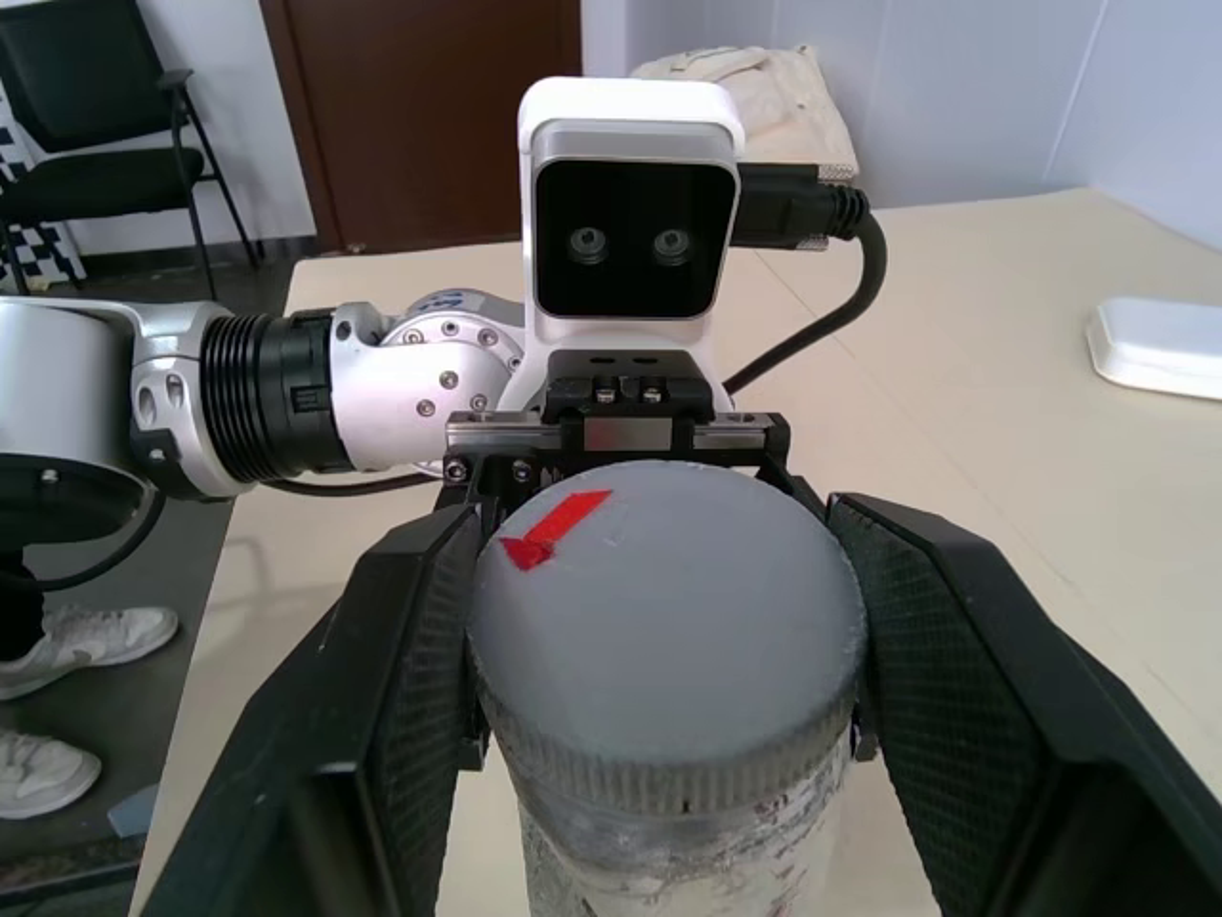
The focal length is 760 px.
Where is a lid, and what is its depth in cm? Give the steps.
Location: (657, 631)
Edge pixels: (472, 637), (863, 637)
Apparent span = 863 - 472 = 391 px
True span ~ 4.4 cm
Distance from the camera = focal length * true span / apparent span = 760 * 4.4 / 391 = 8.6 cm
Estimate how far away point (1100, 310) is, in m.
0.51
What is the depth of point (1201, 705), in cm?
29.3
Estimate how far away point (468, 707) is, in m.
0.09
